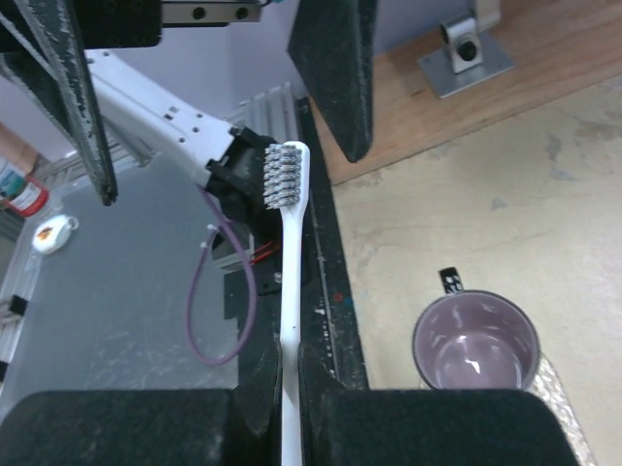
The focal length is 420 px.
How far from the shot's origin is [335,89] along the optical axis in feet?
0.560

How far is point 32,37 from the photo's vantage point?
14.0cm

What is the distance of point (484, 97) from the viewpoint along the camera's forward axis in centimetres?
54.3

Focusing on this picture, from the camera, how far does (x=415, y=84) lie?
0.603m

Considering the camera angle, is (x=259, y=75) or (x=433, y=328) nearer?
(x=433, y=328)

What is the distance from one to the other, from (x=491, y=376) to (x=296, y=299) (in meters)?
0.300

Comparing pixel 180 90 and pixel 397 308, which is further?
pixel 180 90

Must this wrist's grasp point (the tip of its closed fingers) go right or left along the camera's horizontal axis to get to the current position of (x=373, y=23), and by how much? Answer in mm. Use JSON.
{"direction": "right", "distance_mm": 30}

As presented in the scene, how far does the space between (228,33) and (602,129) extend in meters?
0.526

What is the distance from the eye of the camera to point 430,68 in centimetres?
60.4

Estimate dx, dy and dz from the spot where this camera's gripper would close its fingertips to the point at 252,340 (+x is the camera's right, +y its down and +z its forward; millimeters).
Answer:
(-62, 86, 339)

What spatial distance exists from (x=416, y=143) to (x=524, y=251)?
0.196 metres

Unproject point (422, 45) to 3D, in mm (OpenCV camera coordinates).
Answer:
(169, -286, 647)

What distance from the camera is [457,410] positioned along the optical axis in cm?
3.3

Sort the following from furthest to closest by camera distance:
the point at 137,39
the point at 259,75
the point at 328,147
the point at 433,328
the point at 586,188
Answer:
the point at 259,75, the point at 328,147, the point at 586,188, the point at 433,328, the point at 137,39

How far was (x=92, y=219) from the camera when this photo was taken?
2.427 ft

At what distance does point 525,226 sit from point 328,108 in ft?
1.133

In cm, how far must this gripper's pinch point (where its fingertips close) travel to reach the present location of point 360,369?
30.6

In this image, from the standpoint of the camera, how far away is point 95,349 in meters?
0.571

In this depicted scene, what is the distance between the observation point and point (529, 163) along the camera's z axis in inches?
18.95

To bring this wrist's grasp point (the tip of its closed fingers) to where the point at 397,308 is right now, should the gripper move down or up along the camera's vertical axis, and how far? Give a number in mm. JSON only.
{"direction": "down", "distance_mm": 42}

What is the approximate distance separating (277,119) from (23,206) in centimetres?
47.9

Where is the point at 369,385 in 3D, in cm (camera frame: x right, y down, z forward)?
(5.8, 15.2, 41.7)

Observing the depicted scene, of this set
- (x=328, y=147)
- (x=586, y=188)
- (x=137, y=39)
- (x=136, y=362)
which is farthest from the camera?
(x=328, y=147)

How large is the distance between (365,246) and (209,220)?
0.812 feet

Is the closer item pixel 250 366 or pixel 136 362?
pixel 250 366

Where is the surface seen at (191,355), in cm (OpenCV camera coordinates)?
(-14.5, 14.9, 50.6)
